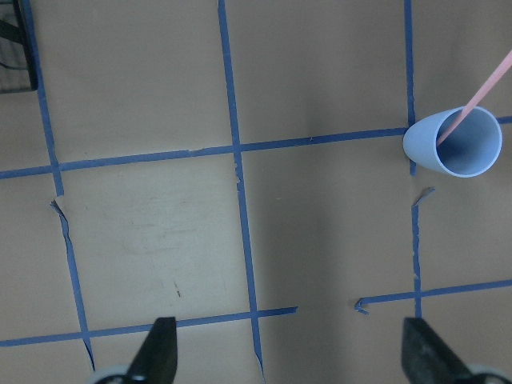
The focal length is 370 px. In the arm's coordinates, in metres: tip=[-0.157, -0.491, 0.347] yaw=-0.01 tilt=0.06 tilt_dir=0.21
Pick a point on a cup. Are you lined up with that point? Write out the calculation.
Cup: at (468, 152)
Spot straight below the gripper: (254, 210)
Error right in the picture ~ 0.263 m
Error up in the picture ~ 0.072 m
Picture right, in the arm's axes = (cos(yaw), sin(yaw)) = (cos(-0.01), sin(-0.01)) = (1.000, -0.010)
Picture up, in the arm's axes = (-sin(yaw), cos(yaw)) = (0.010, 1.000)
Move = error right * picture right + error up * picture up = 0.263 * (1.000, -0.010) + 0.072 * (0.010, 1.000) = (0.264, 0.069) m
Target = tip + move = (-0.157, -0.491) + (0.264, 0.069) = (0.107, -0.422) m
Length of the move = sqrt(0.264**2 + 0.069**2) = 0.273 m
Lined up (within 0.02 m)? 0.273 >= 0.02, so no
